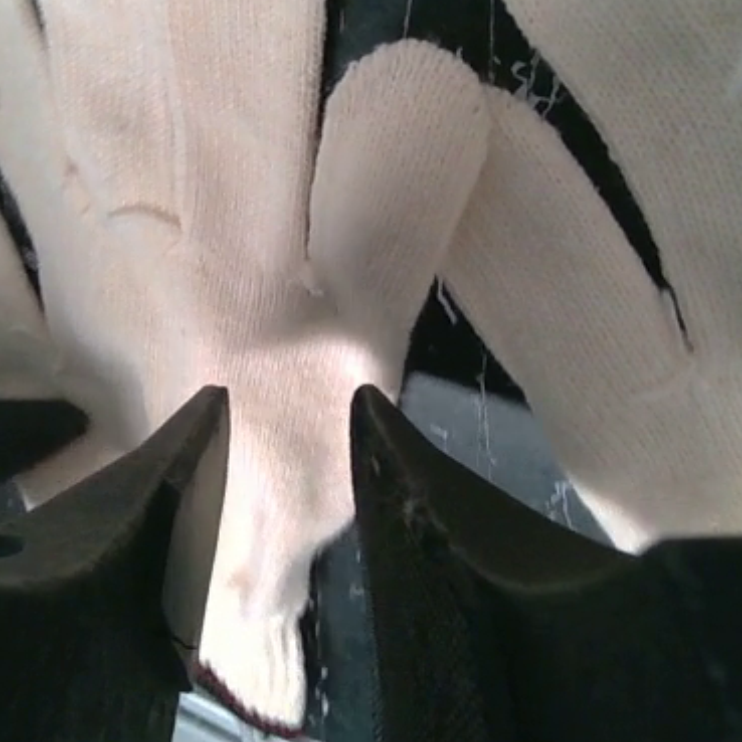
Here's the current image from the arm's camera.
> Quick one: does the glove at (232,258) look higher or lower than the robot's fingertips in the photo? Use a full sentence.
In the photo, the glove at (232,258) appears higher than the robot's fingertips.
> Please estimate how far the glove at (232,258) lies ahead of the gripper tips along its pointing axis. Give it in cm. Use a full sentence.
Only counting the approach direction, the glove at (232,258) is forward of the fingertip plane by 2.5 cm.
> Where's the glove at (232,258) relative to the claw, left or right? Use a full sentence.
With the gripper as reference, the glove at (232,258) sits to the left.
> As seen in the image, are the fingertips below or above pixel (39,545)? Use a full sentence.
The fingertips appear above pixel (39,545) in the image.
